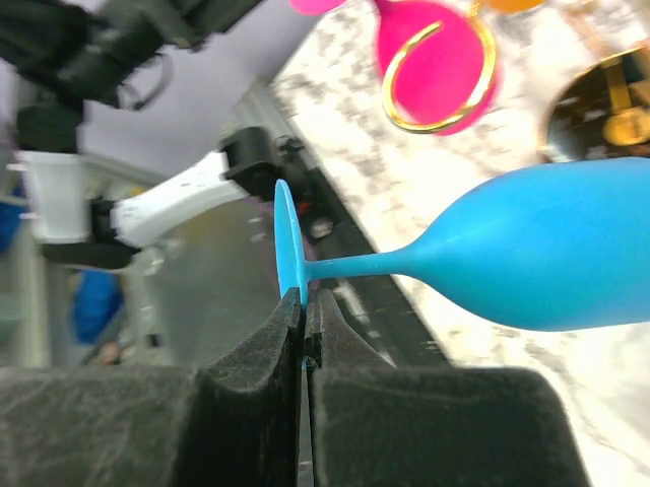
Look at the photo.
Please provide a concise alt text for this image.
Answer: A robot gripper holds a blue stemmed cup by its base above a marbled surface.
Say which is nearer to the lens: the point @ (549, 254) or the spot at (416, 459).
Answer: the spot at (416, 459)
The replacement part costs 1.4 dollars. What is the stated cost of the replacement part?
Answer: The replacement part costs 1.4 dollars.
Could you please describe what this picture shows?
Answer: A dark gripper grasps the foot of a blue plastic goblet over a marble-patterned surface, with other colourful items on the surface and a black and white robotic arm visible in the background.
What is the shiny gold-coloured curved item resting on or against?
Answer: A bright pink object
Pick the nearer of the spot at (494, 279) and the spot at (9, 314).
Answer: the spot at (494, 279)
